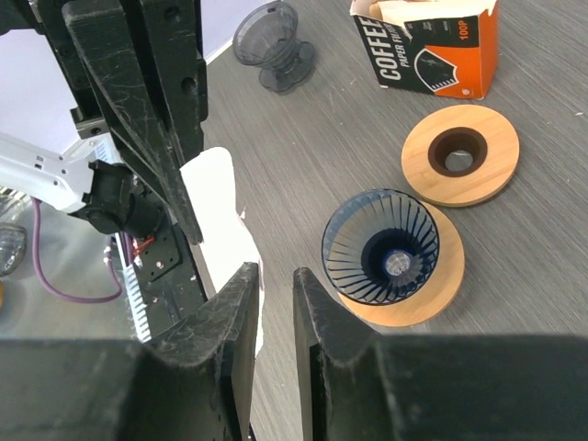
How much do the fingers need to go left or right to get in line with the orange filter box at (x=429, y=39)? Give it in centimeters. Use signs: + is right.
+15.4

Along the gripper's forward direction, how far do the fingertips have left to the orange filter box at (x=429, y=39)? Give it in centimeters.
32.3

